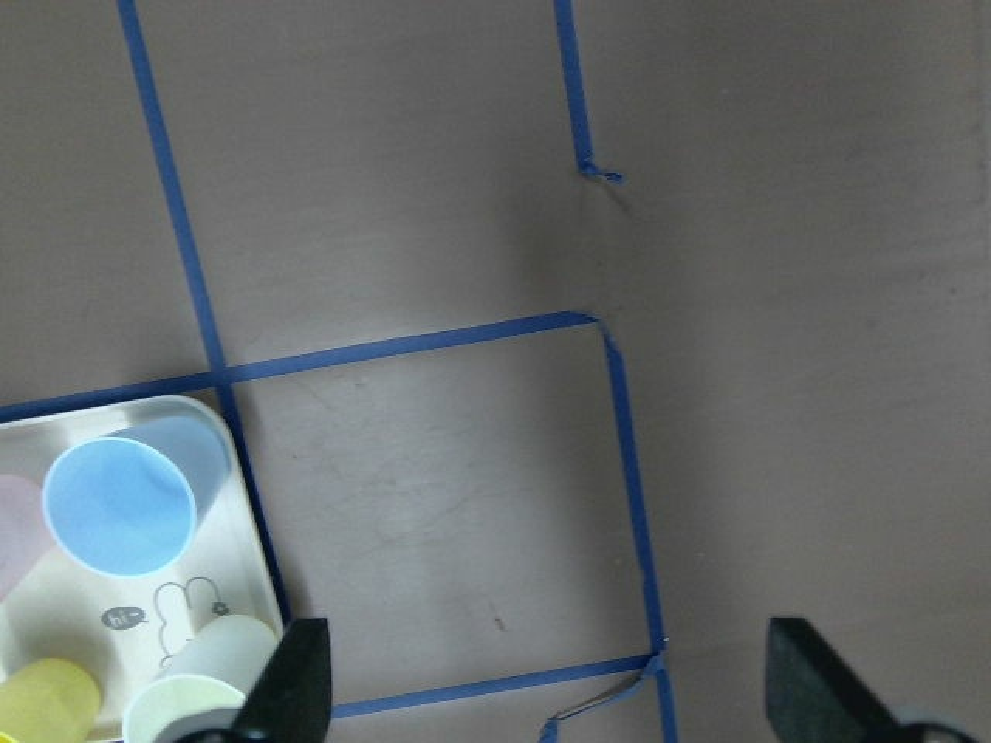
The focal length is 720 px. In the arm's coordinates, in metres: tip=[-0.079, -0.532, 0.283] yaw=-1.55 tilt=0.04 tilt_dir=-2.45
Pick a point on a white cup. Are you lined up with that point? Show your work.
White cup: pixel (211, 677)
Going straight down, the gripper lands at: (509, 398)
Offset right in the picture ~ -0.167 m
Offset up in the picture ~ -0.136 m
Picture right, in the arm's axes = (cos(yaw), sin(yaw)) = (cos(-1.55), sin(-1.55)) = (0.021, -1.000)
Picture up, in the arm's axes = (-sin(yaw), cos(yaw)) = (1.000, 0.021)
Move = offset right * picture right + offset up * picture up = -0.167 * (0.021, -1.000) + (-0.136) * (1.000, 0.021) = (-0.140, 0.164) m
New position = tip + move = (-0.079, -0.532) + (-0.140, 0.164) = (-0.219, -0.368) m
Distance to move = sqrt((-0.140)**2 + 0.164**2) = 0.216 m
Lined up (within 0.02 m)? 0.216 >= 0.02, so no
